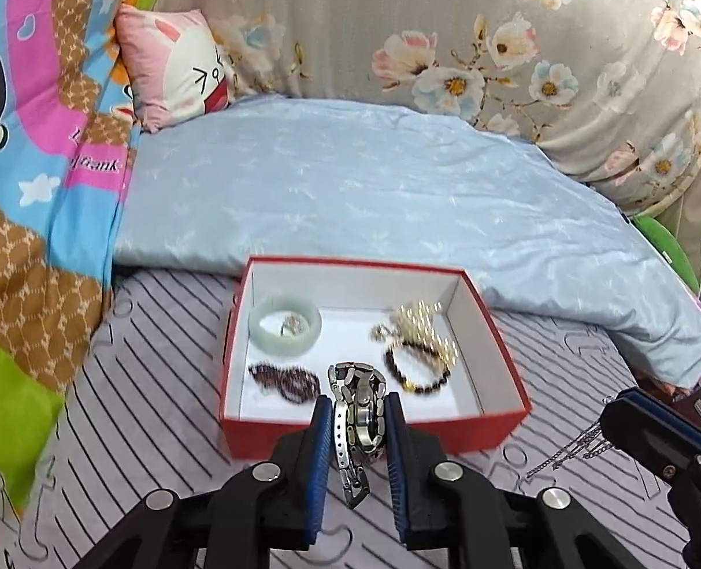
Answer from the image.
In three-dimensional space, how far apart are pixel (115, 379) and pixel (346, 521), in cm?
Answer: Around 23.6 cm, point to point.
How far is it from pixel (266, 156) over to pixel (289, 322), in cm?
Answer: That's roughly 38.6 cm.
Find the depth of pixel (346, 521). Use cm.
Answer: The depth is 21.5 cm.
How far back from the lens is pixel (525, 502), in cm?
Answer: 6.3 cm or so.
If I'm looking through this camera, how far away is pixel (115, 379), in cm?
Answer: 26.7 cm from the camera.
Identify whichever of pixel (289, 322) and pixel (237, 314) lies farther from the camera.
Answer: The farther one is pixel (289, 322).
